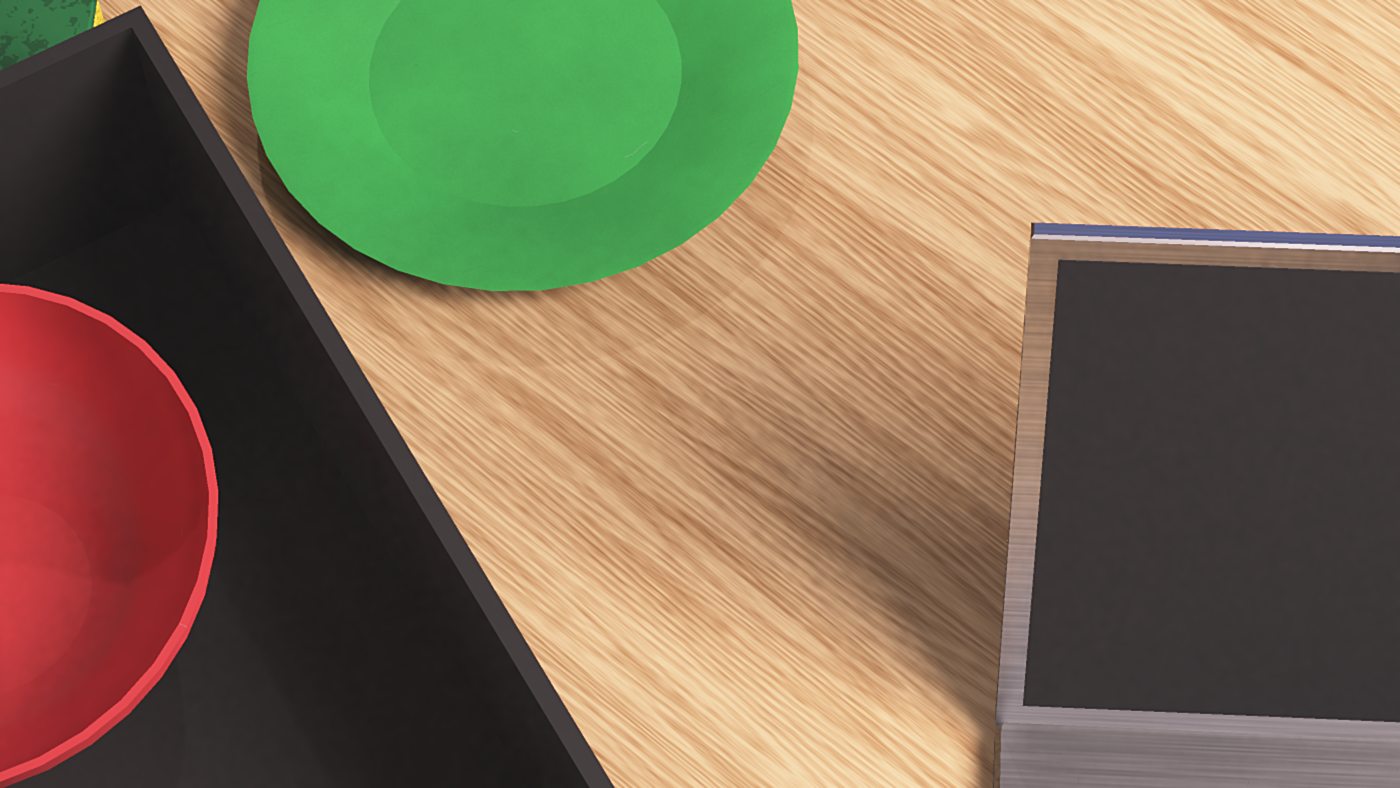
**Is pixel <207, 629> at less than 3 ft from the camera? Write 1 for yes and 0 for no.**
0

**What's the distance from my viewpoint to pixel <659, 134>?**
about 4.7 ft

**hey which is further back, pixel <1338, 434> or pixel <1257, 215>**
pixel <1257, 215>

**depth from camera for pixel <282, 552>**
about 4.4 ft

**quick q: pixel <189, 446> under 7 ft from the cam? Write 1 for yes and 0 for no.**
1

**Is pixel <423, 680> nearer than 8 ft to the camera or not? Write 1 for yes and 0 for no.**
1

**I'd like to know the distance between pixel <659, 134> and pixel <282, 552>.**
about 0.7 ft

